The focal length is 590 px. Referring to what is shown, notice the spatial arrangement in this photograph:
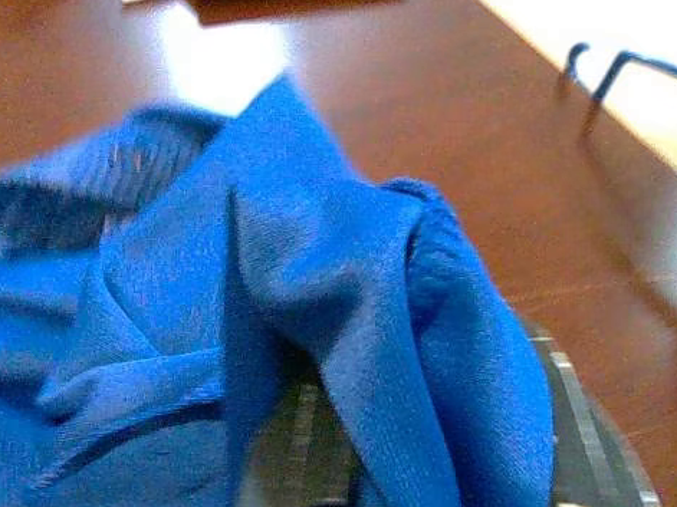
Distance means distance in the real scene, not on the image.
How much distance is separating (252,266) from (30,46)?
0.280 metres

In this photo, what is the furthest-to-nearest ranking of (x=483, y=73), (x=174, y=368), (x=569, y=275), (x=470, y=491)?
(x=483, y=73) > (x=569, y=275) > (x=174, y=368) > (x=470, y=491)

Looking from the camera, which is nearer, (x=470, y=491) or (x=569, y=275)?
(x=470, y=491)

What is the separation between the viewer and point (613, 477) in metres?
0.061

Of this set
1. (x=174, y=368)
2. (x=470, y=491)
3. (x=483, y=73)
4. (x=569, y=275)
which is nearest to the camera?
(x=470, y=491)

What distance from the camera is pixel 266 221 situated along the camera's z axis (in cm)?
8.2

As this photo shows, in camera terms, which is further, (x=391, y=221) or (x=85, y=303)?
(x=85, y=303)

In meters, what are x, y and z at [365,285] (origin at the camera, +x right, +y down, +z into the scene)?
(0.003, 0.004, 0.069)

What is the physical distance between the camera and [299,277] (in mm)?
75

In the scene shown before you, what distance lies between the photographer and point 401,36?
1.053ft

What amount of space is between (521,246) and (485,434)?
174 millimetres

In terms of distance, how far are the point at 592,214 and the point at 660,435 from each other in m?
0.094

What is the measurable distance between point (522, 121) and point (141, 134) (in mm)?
180

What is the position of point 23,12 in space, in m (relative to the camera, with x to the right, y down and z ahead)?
(-0.162, -0.125, 0.318)

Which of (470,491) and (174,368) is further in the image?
(174,368)

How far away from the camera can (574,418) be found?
6.8 centimetres

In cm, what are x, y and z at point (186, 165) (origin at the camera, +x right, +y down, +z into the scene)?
(-4.3, -2.5, 17.3)

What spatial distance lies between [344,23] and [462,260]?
0.943 ft

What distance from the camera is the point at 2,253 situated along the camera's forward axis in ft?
0.563

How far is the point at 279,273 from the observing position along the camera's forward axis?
0.078 m

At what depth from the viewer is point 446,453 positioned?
0.065m

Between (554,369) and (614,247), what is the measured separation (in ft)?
0.579

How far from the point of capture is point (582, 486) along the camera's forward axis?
6.0 cm
